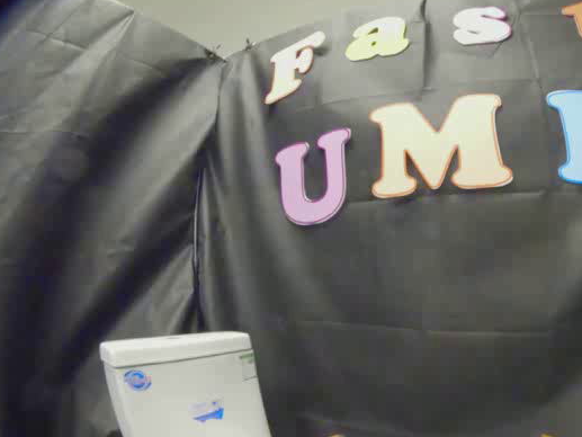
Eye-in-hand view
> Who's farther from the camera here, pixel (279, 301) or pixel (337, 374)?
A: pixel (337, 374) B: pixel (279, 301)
B
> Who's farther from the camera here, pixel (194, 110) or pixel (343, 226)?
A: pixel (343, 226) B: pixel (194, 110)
B
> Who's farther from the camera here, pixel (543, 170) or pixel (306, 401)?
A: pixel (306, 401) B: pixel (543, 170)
A
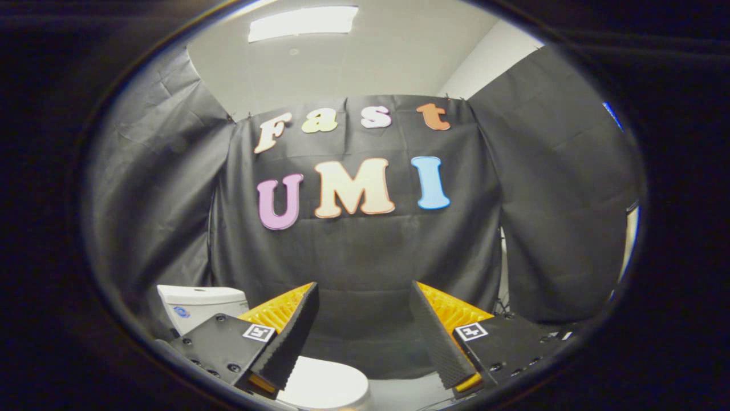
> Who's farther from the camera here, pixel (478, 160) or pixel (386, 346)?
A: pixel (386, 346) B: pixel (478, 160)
B
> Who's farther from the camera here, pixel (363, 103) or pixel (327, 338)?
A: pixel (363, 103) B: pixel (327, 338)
A
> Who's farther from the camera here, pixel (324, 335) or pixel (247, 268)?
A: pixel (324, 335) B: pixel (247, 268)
B
